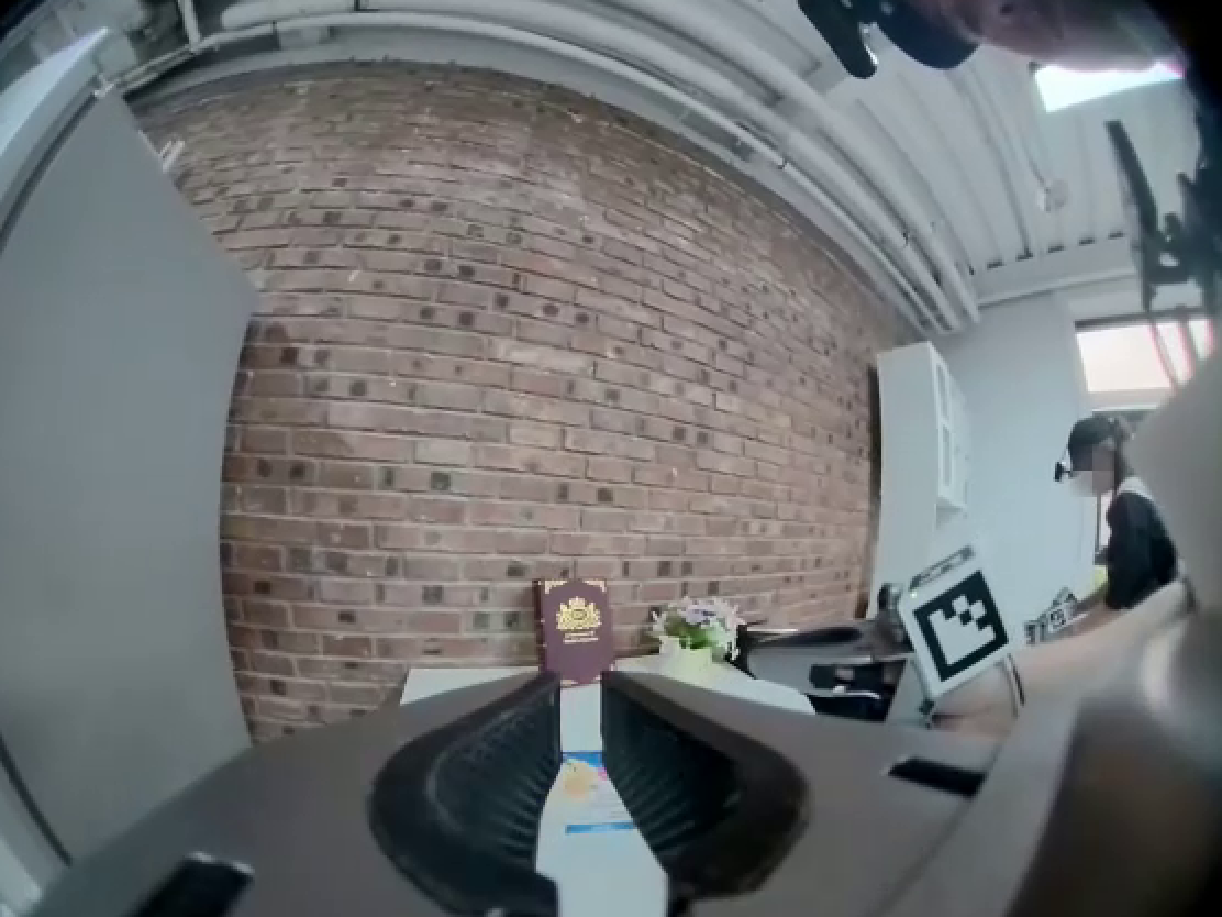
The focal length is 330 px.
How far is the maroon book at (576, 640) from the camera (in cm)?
67.0
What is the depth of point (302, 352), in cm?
52.9
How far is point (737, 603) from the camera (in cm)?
91.0
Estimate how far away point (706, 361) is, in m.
0.844
